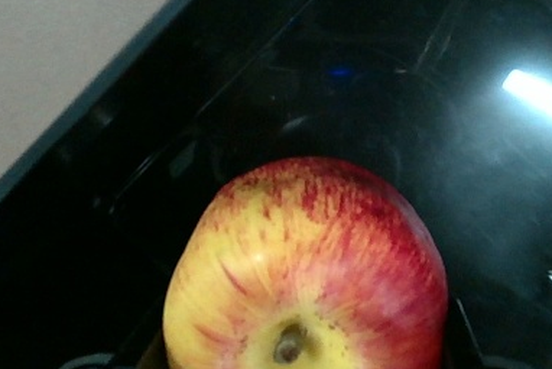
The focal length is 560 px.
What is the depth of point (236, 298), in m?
0.122
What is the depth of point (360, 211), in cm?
13.0
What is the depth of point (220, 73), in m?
0.209
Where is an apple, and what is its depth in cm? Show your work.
Location: (307, 295)
Endpoints: (166, 296), (442, 328)
Apparent size = √((442 - 166)² + (328 - 296)²) = 278 px
True size ≈ 6.6 cm
Depth = focal length · true size / apparent size = 560 · 6.6 / 278 = 13.3 cm
